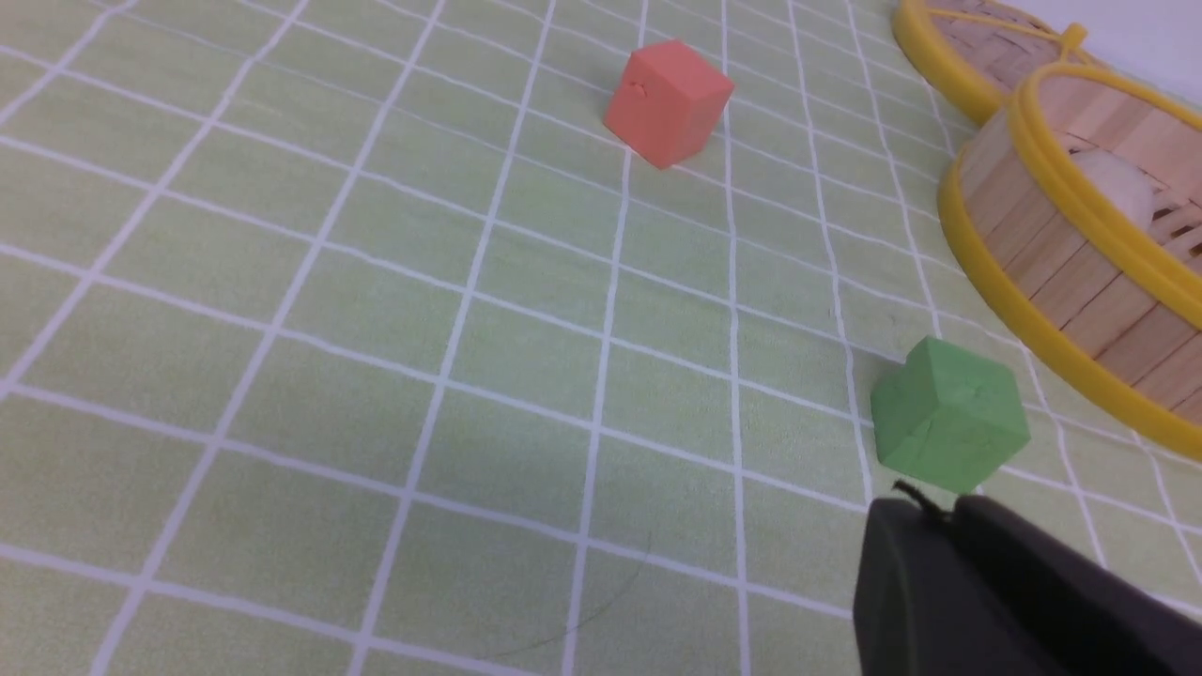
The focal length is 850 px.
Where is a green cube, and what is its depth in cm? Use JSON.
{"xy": [949, 419], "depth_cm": 27.8}
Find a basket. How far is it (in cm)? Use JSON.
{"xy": [1086, 283], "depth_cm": 36.0}
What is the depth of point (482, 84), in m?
0.36
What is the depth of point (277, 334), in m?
0.23
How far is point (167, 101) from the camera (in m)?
0.28
